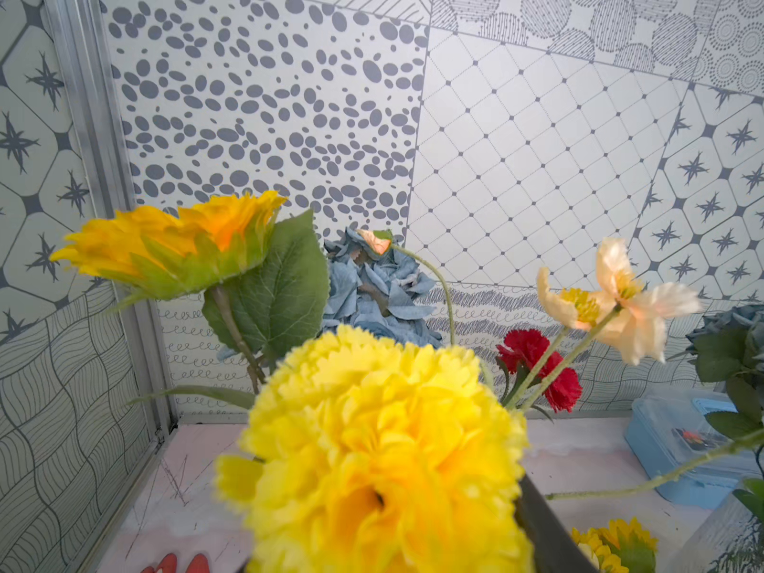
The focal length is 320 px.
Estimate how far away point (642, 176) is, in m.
0.54
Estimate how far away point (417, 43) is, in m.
0.42
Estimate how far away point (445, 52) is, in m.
0.43
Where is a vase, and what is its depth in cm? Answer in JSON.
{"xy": [733, 544], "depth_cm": 34.9}
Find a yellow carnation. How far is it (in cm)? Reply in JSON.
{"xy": [344, 488], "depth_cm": 6.4}
